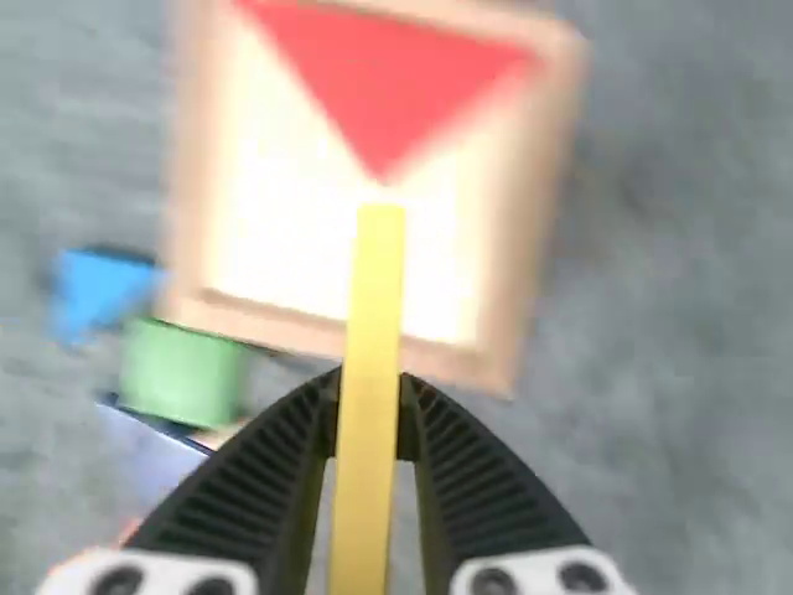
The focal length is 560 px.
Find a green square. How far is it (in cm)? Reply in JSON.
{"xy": [182, 374], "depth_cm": 20.9}
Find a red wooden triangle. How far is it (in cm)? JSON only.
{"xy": [392, 79], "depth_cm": 17.4}
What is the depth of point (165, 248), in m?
0.200
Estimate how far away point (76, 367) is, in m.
0.211
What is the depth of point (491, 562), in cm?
7.6
